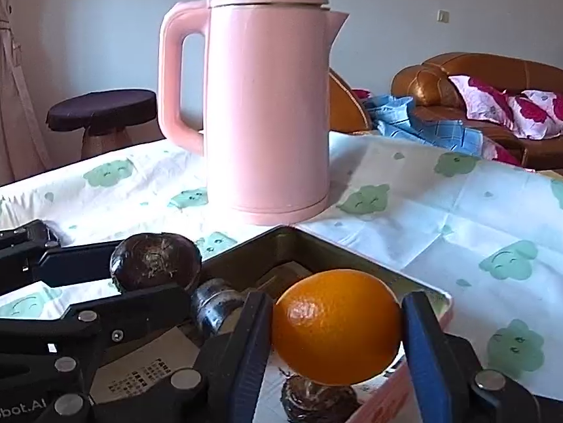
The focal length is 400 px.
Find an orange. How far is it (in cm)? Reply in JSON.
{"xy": [334, 322], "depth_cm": 10.7}
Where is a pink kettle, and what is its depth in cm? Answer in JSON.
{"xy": [265, 141], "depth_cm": 38.4}
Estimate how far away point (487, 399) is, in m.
0.07
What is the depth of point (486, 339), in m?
0.27
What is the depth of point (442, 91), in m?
2.46
